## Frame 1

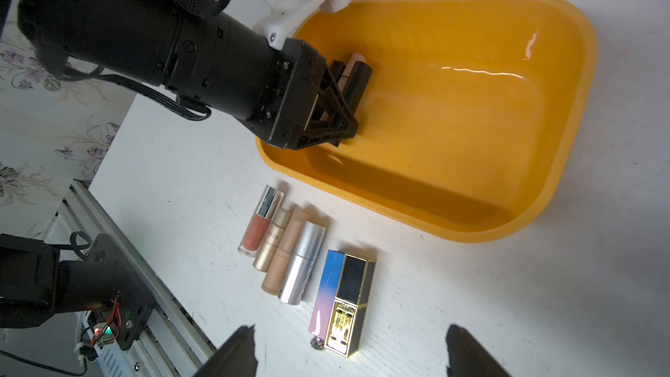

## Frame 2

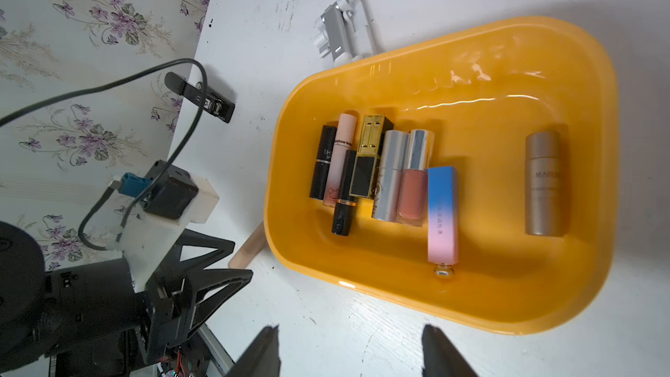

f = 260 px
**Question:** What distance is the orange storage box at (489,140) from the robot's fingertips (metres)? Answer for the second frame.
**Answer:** 0.181 m

